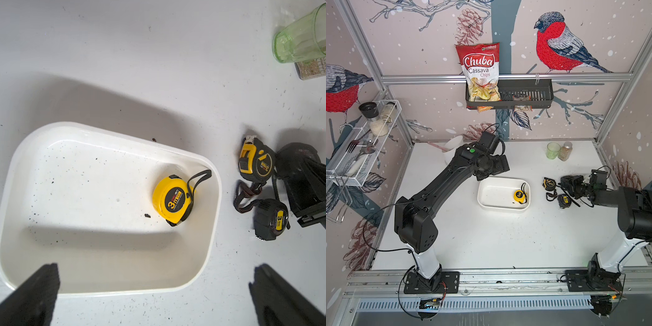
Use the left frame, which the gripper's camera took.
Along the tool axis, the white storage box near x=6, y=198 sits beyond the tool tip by 0.088 metres.
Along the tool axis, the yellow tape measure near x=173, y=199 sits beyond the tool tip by 0.175 metres.
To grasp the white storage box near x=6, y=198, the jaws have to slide left.
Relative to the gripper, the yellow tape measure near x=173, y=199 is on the right.
